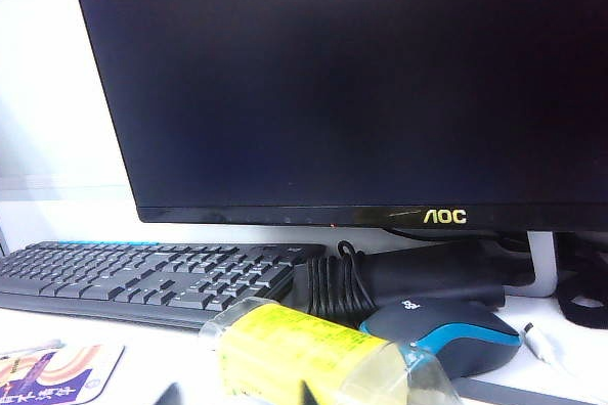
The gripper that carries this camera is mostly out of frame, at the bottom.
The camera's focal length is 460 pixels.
Does the black keyboard at pixel (176, 285) lie on the left-hand or right-hand side of the gripper? Answer in a sentence.
For alignment with the black keyboard at pixel (176, 285), the direction of travel is left.

Would a 7 inches advance of the TCP along its approach vector fall short of the mouse at pixel (472, 342)? (yes/no)
No.

What lateral offset separates the mouse at pixel (472, 342) from the gripper's fingertips, in inches? Answer in a sentence.
Relative to the jaws, the side-to-side position of the mouse at pixel (472, 342) is 4.3 inches to the right.

Depth reading at the yellow label at pixel (276, 347), in inches? Answer in a sentence.
The distance between the lens and the yellow label at pixel (276, 347) is 9.3 inches.

